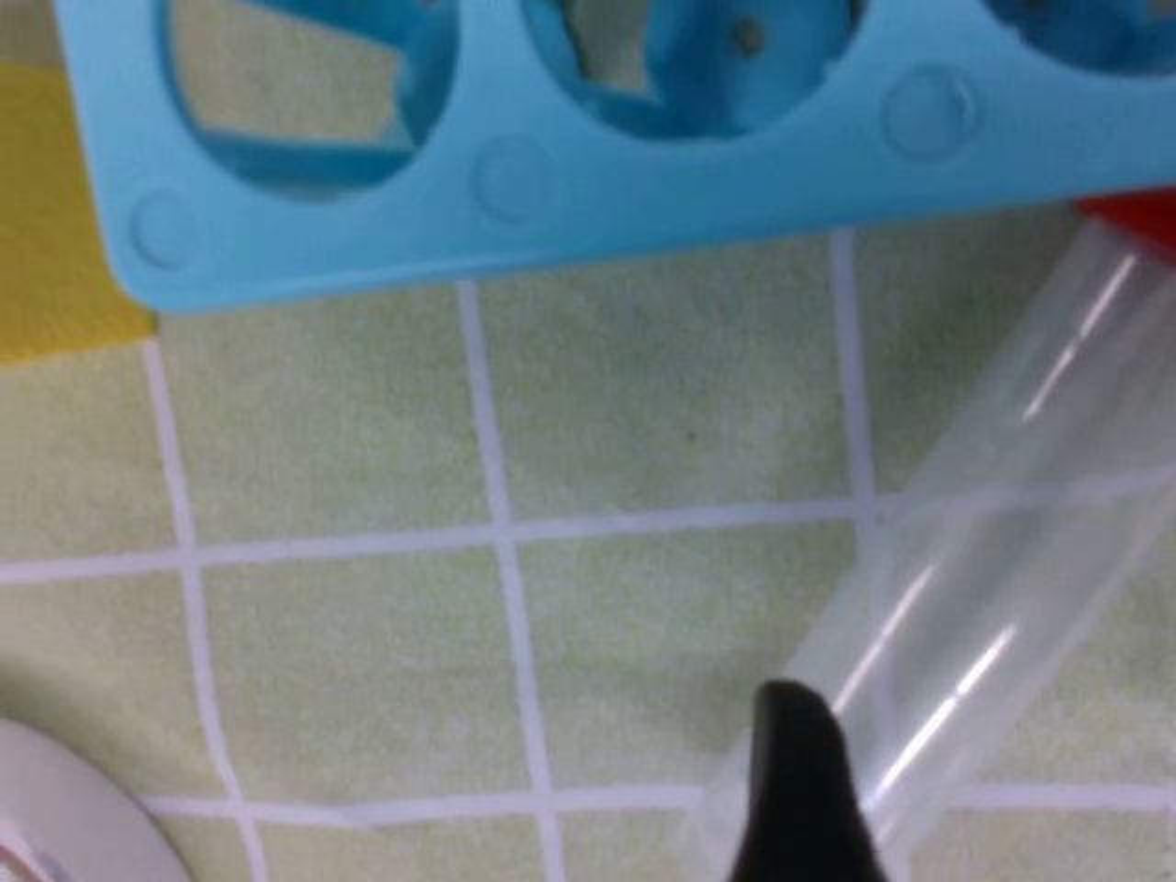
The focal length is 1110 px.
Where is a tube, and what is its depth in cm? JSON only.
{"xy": [1042, 497], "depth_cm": 13.9}
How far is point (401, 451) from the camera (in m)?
0.15
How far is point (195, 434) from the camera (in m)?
0.16
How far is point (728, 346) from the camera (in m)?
0.14
